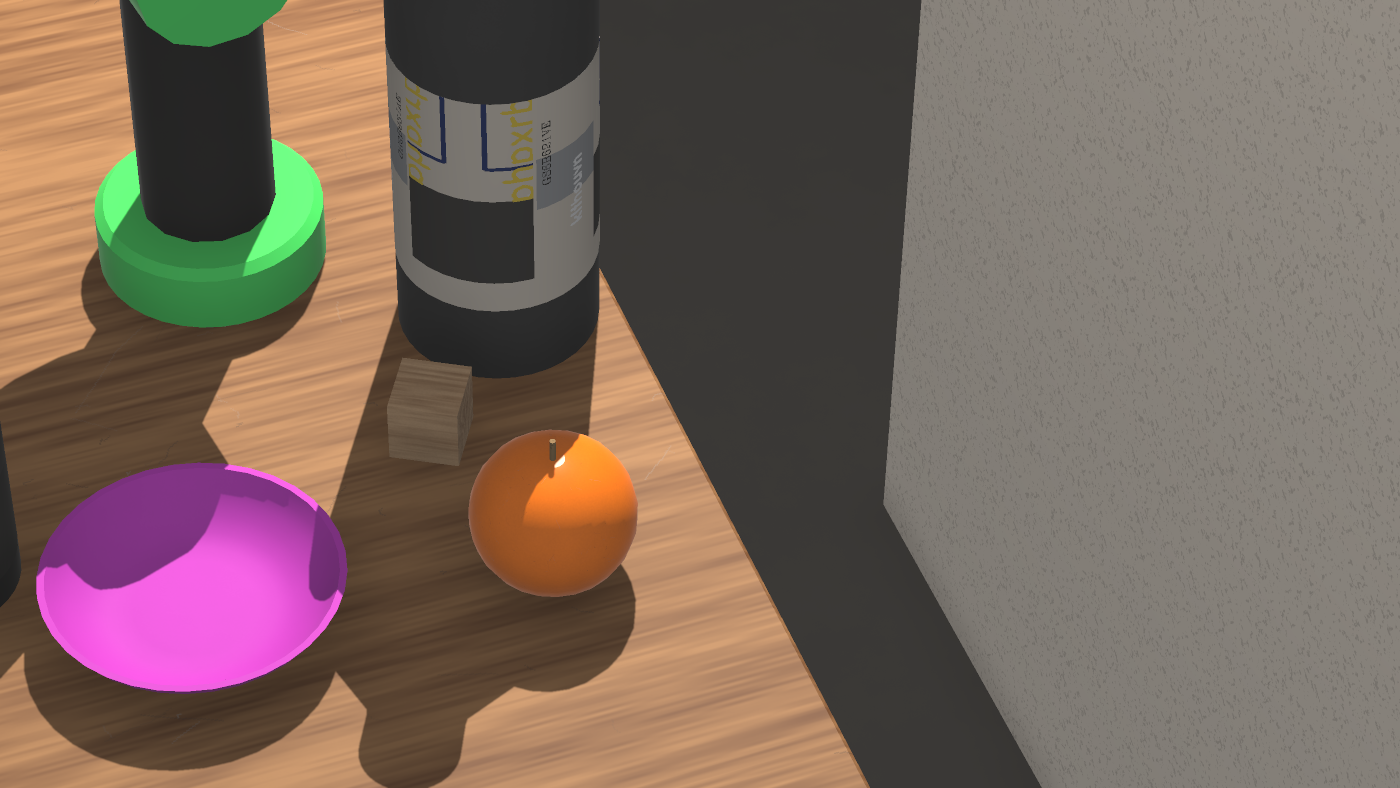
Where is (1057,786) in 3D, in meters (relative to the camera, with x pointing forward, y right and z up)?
(2.376, 0.214, -0.235)

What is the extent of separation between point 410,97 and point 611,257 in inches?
44.13

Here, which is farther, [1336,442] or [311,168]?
[1336,442]

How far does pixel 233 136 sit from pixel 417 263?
9.4cm

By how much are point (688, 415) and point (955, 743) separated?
1.062 feet

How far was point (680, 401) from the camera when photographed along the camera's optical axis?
8.635 ft

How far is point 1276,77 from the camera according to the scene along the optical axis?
6.040 ft

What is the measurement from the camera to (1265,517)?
1.978m

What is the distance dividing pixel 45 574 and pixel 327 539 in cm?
11.3

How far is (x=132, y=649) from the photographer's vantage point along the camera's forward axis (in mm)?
1586

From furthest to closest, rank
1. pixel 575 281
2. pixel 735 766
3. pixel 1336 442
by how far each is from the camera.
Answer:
pixel 1336 442
pixel 575 281
pixel 735 766

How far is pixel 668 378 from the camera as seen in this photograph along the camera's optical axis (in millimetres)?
2647

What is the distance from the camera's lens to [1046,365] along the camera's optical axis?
2221 millimetres

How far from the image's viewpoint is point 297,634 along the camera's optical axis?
5.197ft

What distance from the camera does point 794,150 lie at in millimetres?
2812

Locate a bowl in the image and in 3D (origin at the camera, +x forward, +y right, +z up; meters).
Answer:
(191, 577), at (1.614, -0.207, -0.075)

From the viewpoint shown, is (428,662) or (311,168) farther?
(311,168)

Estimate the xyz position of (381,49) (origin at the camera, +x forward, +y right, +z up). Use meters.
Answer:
(1.857, -0.149, 0.161)
